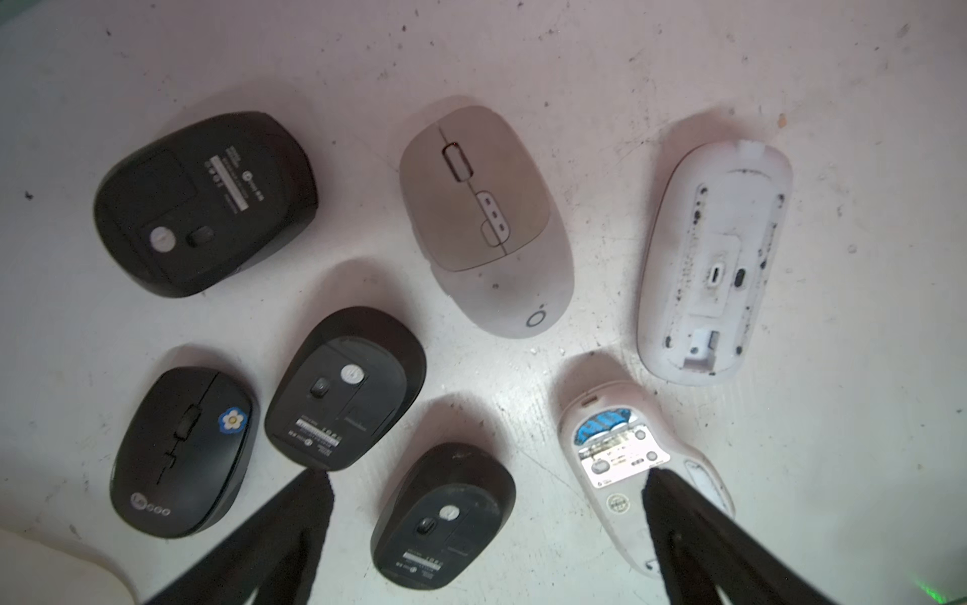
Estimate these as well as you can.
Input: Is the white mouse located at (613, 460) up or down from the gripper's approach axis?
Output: down
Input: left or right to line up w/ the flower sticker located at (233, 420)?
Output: left
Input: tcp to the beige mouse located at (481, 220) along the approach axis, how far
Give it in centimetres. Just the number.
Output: 8.9
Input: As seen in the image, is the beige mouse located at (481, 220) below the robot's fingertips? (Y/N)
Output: N
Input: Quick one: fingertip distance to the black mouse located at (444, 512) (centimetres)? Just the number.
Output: 10.0
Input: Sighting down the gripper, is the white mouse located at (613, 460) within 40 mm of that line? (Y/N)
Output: N
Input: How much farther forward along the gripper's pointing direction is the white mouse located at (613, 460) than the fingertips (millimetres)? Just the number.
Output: 59
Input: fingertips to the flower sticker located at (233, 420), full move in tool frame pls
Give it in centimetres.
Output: left: 13.4 / down: 4.7 / forward: 7.0
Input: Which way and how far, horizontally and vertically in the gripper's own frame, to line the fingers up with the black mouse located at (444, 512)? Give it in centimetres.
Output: left: 2.1 / down: 8.5
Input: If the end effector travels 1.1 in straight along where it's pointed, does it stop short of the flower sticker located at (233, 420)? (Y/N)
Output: Y
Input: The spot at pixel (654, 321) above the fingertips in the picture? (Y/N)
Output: Y
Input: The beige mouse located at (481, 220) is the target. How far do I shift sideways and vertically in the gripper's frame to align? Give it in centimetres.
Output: left: 0.1 / up: 4.8
